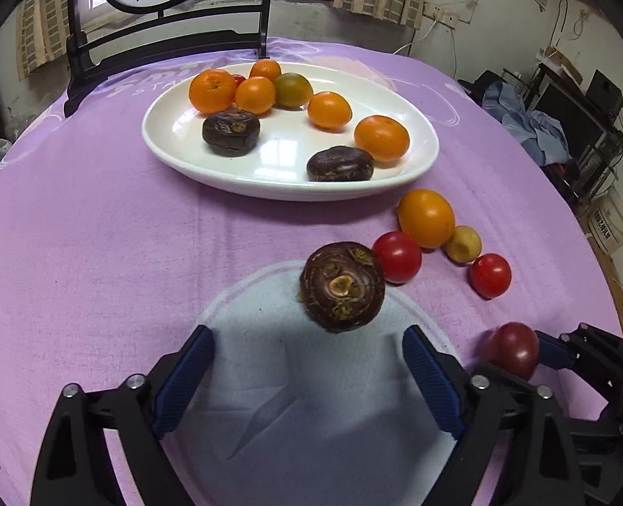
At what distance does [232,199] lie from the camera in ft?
0.520

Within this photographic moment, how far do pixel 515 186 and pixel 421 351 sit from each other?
0.273 meters

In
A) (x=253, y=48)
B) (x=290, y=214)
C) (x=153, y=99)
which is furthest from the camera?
(x=253, y=48)

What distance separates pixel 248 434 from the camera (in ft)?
0.296

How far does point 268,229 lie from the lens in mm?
150

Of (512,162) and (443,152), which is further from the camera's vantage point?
(512,162)

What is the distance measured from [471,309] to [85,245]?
257 millimetres

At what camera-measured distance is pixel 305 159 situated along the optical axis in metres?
0.183

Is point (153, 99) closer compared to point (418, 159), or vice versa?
point (418, 159)

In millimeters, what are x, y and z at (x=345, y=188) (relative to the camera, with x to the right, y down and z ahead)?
(17, -33, 126)

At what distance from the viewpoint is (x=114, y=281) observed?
0.381 ft

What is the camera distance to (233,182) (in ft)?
0.401

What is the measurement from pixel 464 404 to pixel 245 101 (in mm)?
248

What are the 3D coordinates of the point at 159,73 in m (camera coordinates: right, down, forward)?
(-0.239, -0.289, 0.282)

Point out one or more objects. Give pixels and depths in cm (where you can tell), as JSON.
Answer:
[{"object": "white plate", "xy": [177, 152]}, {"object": "dark brown water chestnut", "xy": [343, 287]}, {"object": "small yellow fruit", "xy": [463, 244], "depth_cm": 14.5}]

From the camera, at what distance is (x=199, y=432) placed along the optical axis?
3.39 inches

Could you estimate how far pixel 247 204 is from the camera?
0.517 ft

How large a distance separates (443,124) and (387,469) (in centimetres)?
35.5
